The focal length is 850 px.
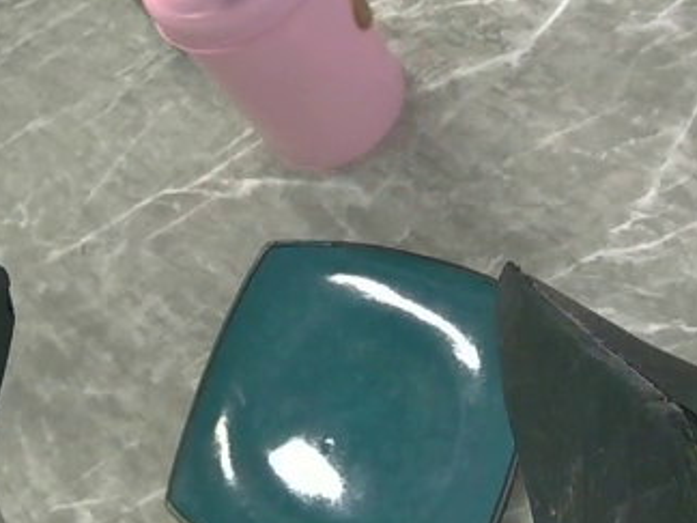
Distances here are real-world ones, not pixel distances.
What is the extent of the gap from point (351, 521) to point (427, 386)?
7.9cm

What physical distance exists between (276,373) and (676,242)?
8.99 inches

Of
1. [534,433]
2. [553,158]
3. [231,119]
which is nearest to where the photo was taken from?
[534,433]

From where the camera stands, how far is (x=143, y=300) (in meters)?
0.568

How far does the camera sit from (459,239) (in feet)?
1.649

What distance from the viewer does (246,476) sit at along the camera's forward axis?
1.555ft

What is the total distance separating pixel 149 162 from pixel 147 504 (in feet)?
0.794

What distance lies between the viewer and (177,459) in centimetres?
48.6

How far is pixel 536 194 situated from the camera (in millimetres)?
496

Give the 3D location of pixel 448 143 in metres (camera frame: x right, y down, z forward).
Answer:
(0.062, -0.074, 0.529)

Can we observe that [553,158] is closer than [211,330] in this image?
Yes

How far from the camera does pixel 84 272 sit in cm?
59.5

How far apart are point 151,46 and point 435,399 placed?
379 mm

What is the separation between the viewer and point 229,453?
1.579ft

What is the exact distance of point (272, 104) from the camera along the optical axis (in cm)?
48.7

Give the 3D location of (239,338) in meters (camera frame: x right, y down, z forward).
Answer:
(-0.065, 0.046, 0.506)

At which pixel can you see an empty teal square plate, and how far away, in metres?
(349,425), 0.467 metres

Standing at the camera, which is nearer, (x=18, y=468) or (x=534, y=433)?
(x=534, y=433)
